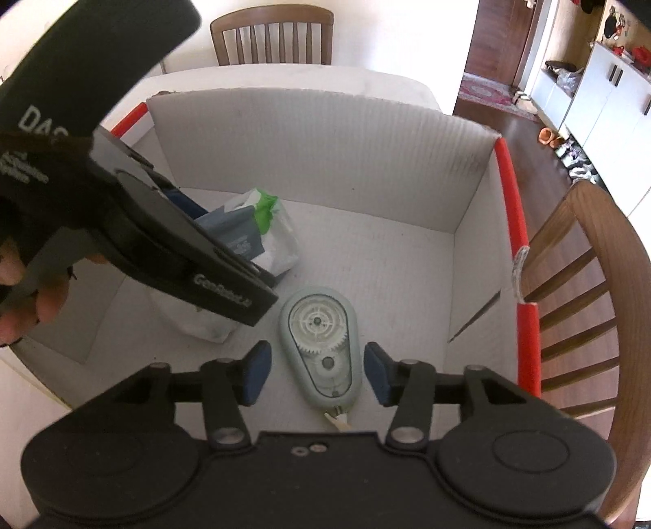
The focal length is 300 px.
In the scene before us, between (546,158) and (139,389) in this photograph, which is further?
(546,158)

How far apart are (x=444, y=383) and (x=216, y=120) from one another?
22.8cm

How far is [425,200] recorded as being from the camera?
0.220 m

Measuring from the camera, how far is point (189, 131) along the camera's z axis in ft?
0.705

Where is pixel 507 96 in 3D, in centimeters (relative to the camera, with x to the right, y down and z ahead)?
(161.2, -156.4, 188.2)

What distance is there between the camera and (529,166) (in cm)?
146.2

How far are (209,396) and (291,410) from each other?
0.118m

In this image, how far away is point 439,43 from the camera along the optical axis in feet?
2.675

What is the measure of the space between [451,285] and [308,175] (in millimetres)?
142

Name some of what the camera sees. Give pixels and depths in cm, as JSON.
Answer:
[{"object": "pale green correction tape dispenser", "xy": [321, 346], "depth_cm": 18.4}]

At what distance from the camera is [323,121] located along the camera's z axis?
0.189m

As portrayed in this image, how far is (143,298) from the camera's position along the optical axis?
0.217 m

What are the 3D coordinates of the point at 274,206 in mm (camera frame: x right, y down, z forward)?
(-30, -48, 195)

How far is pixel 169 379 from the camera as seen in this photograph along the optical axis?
79mm

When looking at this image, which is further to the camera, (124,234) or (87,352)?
(87,352)

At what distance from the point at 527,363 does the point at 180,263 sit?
0.128 metres

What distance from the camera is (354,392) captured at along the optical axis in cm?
16.9

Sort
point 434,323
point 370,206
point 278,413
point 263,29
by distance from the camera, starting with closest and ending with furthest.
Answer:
point 278,413
point 434,323
point 370,206
point 263,29
